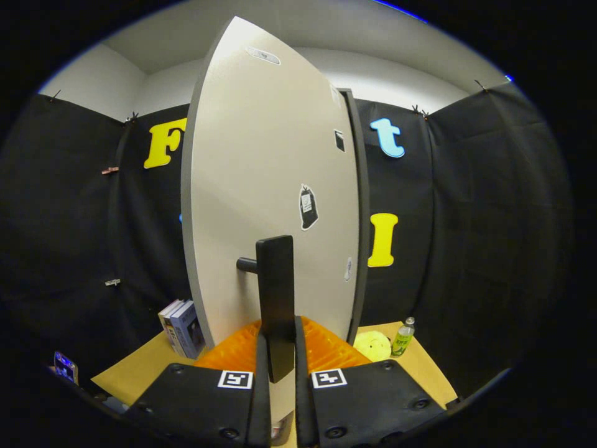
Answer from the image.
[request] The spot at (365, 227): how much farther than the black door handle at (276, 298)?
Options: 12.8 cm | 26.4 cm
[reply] 26.4 cm
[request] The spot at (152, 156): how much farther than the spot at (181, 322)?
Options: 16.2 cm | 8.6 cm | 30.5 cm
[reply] 30.5 cm
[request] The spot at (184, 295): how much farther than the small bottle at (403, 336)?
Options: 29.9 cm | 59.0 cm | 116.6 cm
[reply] 29.9 cm
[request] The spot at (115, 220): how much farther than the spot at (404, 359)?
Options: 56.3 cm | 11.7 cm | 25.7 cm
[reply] 25.7 cm
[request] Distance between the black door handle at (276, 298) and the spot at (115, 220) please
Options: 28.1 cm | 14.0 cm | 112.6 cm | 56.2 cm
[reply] 112.6 cm
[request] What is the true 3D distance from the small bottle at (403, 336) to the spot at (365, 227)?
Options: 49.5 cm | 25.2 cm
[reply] 49.5 cm
